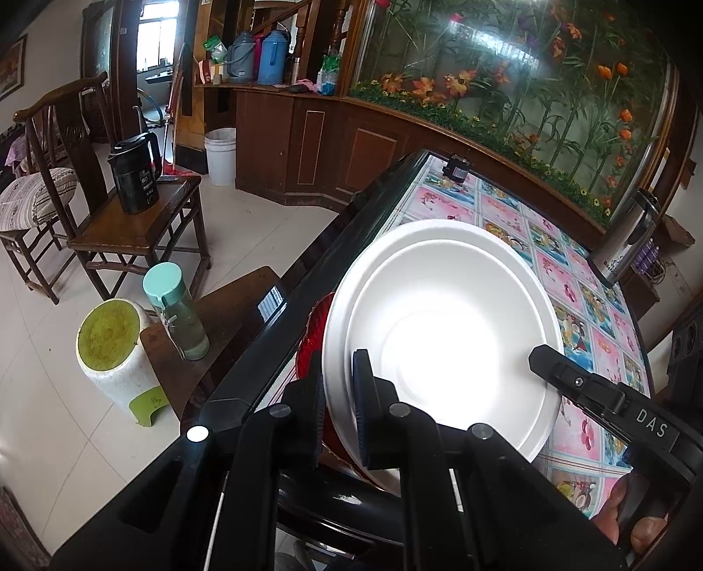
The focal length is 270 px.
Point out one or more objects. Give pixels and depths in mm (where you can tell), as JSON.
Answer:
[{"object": "bottle", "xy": [176, 312], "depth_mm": 342}, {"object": "steel flask", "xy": [624, 242]}, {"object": "red plates", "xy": [310, 347]}, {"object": "small dark jar", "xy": [457, 169], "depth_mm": 566}, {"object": "kettle", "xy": [134, 174], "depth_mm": 612}]

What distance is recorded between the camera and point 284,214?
5.207 feet

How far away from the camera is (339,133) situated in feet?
4.41

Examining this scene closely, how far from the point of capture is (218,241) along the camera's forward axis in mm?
1343

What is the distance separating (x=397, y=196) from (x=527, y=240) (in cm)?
31.1

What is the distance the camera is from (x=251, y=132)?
4.503 ft

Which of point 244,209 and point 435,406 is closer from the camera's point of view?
point 435,406

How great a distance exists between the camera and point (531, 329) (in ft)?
0.46

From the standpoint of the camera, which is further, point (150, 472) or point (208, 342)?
point (208, 342)

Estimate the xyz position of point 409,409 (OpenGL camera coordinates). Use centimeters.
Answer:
(2.2, -3.7, -7.5)

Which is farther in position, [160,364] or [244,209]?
[244,209]

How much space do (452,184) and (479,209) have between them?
104mm

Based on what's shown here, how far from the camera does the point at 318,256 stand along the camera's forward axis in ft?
1.05

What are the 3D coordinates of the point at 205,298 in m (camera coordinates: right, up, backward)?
(-0.292, -0.022, -0.547)

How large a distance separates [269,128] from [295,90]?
10.68 inches

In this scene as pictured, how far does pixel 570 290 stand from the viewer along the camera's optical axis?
39.9 centimetres

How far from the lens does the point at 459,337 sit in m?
0.16

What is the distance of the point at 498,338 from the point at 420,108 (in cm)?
139.0
